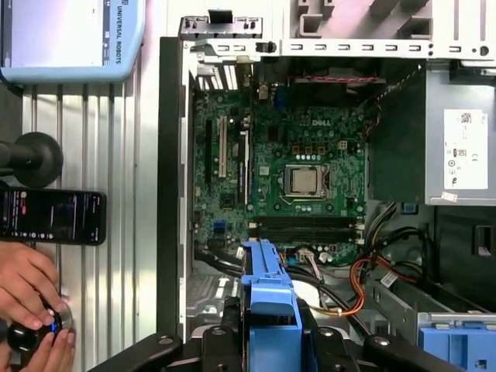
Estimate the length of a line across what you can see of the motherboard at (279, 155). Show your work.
True size ~ 22.4 cm
Edge pixels: (279, 250), (280, 86)
Size in the image = sqrt((280 - 279)**2 + (250 - 86)**2) = 164 px
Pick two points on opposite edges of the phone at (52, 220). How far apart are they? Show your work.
True size ~ 7.8 cm
Edge pixels: (51, 242), (54, 189)
Size in the image = sqrt((54 - 51)**2 + (242 - 189)**2) = 53 px
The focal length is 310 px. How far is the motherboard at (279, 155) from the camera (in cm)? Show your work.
Depth = focal length * true size / size in the image = 310 * 22.4 / 164 = 42.3 cm
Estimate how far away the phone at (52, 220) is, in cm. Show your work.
Depth = focal length * true size / size in the image = 310 * 7.8 / 53 = 45.6 cm
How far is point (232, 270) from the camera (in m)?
0.372
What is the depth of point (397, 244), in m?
0.445
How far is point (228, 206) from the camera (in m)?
0.437
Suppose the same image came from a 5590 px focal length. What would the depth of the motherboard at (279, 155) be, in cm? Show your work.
Depth = focal length * true size / size in the image = 5590 * 22.4 / 164 = 763.5 cm
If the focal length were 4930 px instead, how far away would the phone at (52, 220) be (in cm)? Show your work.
Depth = focal length * true size / size in the image = 4930 * 7.8 / 53 = 725.5 cm
